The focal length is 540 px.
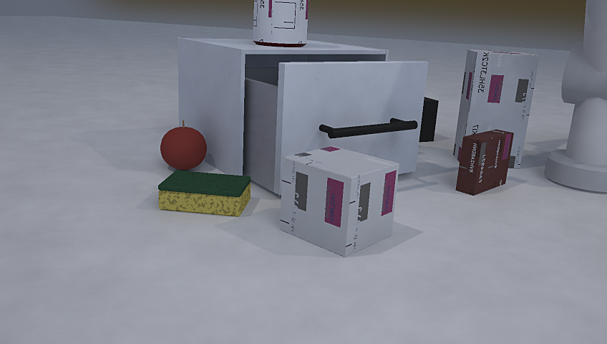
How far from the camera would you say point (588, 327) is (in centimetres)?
39.4

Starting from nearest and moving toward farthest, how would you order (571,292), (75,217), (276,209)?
(571,292)
(75,217)
(276,209)

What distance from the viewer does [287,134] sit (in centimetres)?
60.3

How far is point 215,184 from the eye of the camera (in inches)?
22.68

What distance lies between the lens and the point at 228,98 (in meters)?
0.676

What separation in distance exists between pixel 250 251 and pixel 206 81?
1.039 feet

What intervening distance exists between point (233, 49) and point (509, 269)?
396 mm

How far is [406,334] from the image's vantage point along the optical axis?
37.4 cm

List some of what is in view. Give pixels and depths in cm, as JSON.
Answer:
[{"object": "box", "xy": [484, 161], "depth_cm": 67.2}, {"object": "sponge", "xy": [205, 193], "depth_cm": 56.1}]

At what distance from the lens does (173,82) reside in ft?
4.913

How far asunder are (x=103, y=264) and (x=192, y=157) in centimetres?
26.4

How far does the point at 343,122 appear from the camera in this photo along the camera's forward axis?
64.5 centimetres

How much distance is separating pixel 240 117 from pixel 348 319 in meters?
0.339

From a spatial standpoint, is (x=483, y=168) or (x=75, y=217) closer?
(x=75, y=217)

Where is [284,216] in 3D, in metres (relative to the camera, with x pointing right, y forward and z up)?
(-0.019, 0.530, -0.044)

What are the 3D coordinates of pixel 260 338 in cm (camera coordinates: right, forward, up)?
(-2.9, 36.0, -11.2)

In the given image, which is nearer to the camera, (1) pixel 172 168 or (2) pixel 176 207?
(2) pixel 176 207

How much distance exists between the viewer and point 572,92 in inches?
28.28
